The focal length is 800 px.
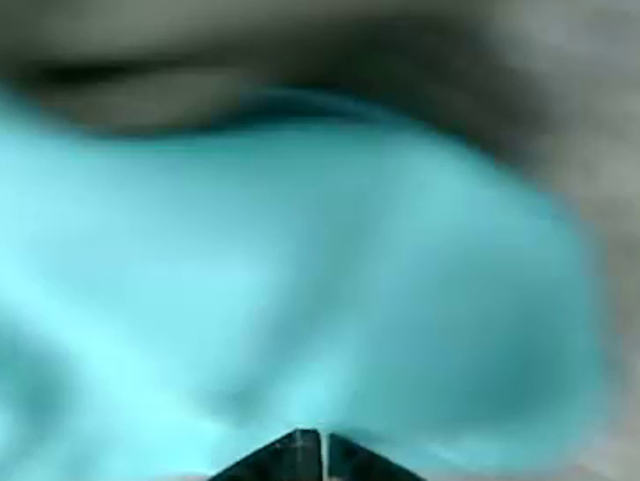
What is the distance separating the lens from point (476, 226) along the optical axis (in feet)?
0.44

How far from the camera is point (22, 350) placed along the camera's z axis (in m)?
0.15

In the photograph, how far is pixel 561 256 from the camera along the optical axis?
0.14 m

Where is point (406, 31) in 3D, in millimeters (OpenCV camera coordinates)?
(14, -32, 127)

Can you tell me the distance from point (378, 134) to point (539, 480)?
85 mm

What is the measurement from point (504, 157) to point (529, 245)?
1.6 centimetres

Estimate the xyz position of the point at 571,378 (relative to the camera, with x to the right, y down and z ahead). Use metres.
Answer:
(0.045, 0.024, 0.140)

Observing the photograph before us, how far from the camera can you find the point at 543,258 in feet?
0.44

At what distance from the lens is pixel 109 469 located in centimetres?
15.8

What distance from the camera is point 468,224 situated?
5.23 inches

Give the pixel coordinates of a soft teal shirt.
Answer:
[171, 290]

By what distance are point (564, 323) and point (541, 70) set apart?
0.140 ft

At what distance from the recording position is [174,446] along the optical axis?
15.4 centimetres

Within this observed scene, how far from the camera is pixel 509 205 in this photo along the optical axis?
5.23 inches

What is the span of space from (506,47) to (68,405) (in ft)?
0.33
